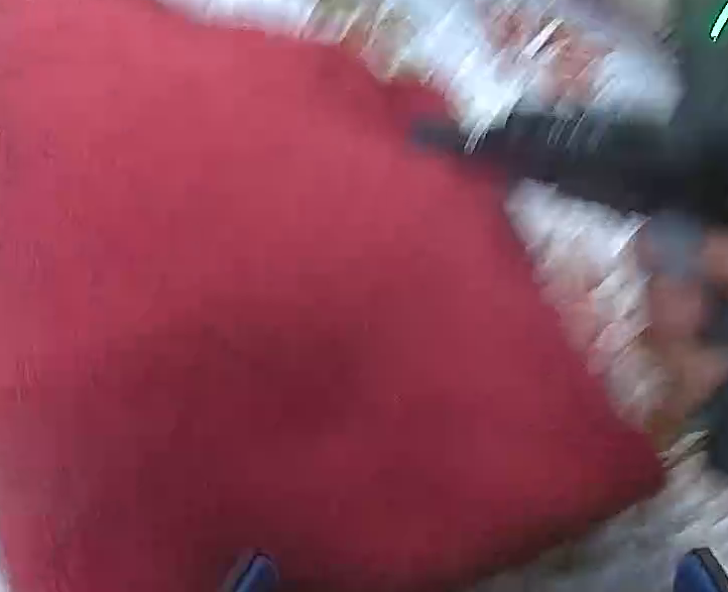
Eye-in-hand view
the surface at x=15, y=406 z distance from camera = 5 in
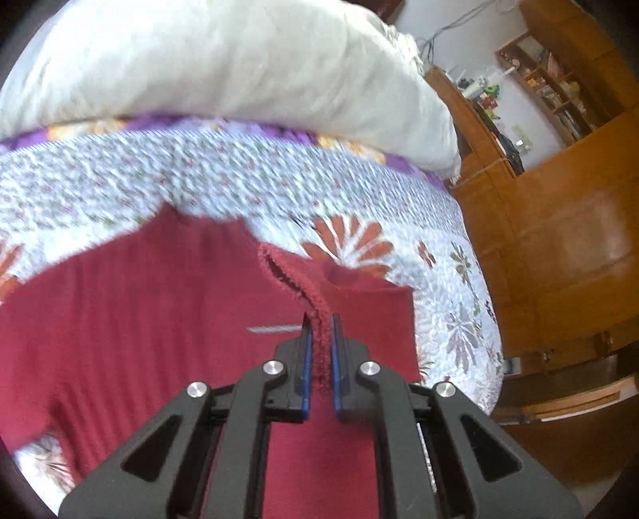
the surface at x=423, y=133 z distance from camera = 21 in
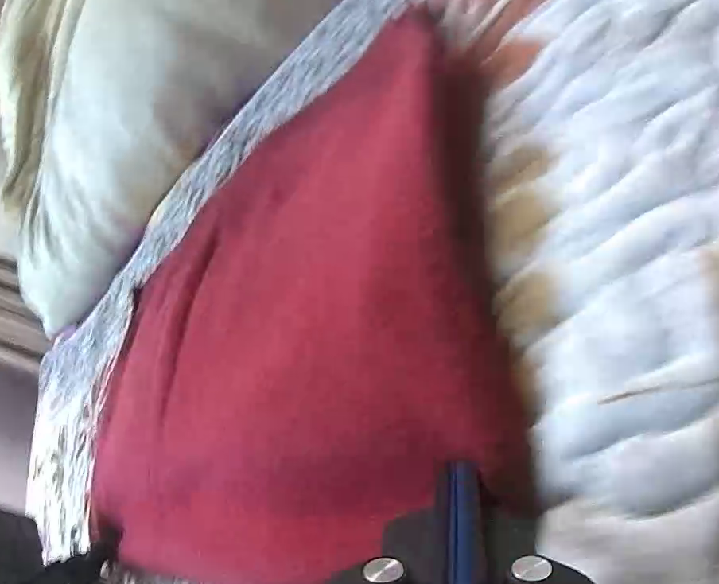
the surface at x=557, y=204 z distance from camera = 5 in
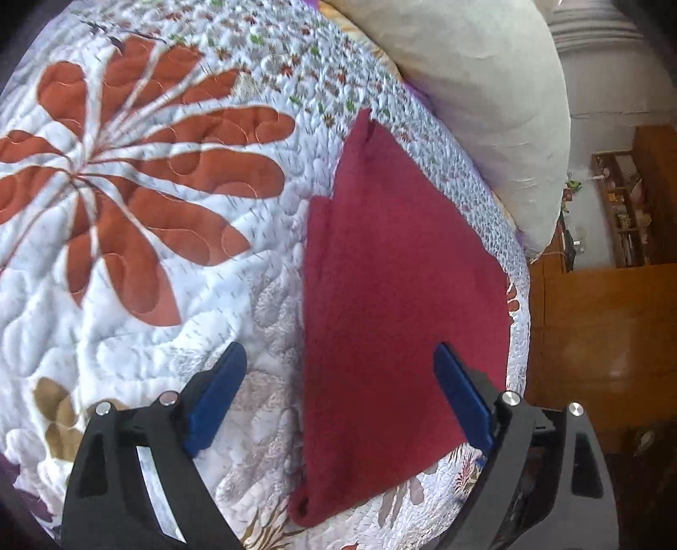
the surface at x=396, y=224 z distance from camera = 8 in
